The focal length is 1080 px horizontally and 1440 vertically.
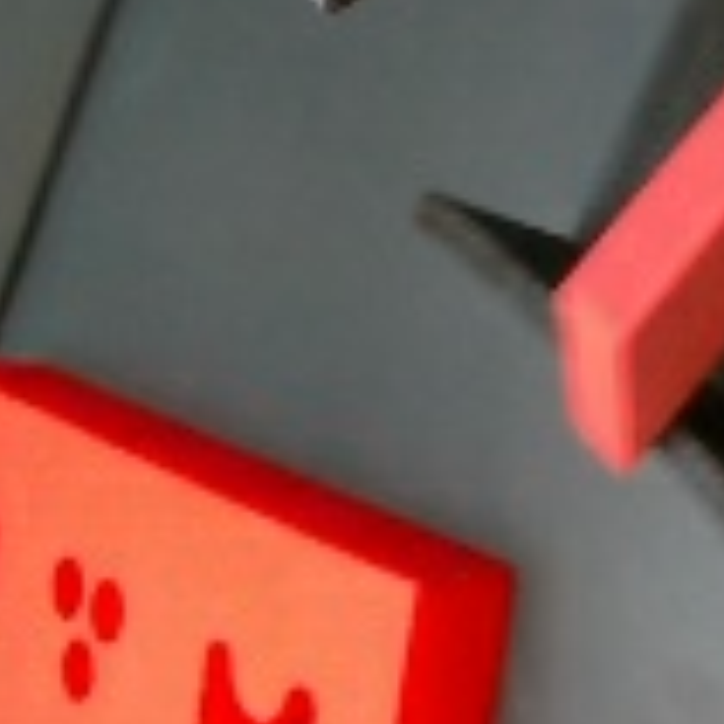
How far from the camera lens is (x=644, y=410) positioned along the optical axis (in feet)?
0.685

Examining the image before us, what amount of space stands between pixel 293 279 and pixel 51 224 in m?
0.132

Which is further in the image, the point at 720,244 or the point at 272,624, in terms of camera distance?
the point at 272,624

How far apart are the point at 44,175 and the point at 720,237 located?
0.321 meters

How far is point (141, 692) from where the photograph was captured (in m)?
0.333

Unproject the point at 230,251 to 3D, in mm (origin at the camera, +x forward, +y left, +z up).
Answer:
(388, 45, 29)

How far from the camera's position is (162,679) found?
328 mm

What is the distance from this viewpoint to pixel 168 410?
405 millimetres

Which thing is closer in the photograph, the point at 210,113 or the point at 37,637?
the point at 37,637

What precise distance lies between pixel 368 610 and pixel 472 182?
104 millimetres

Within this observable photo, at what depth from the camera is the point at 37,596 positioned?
0.366m

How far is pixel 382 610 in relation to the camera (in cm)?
27.8

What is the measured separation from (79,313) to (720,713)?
27.5 cm

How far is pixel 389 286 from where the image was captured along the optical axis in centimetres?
34.3

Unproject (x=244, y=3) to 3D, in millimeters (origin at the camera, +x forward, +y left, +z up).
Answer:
(388, 40, 94)

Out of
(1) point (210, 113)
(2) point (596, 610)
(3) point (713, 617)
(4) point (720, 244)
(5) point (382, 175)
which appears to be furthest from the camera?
(1) point (210, 113)

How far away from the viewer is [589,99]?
301mm

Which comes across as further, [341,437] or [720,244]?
[341,437]

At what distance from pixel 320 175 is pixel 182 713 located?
13.5cm

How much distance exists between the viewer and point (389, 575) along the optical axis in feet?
0.909

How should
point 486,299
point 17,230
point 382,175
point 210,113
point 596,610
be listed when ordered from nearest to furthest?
point 596,610 < point 486,299 < point 382,175 < point 210,113 < point 17,230

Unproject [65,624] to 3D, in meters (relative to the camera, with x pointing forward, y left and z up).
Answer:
(0.358, 0.093, -0.063)

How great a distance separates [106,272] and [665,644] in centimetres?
24.6
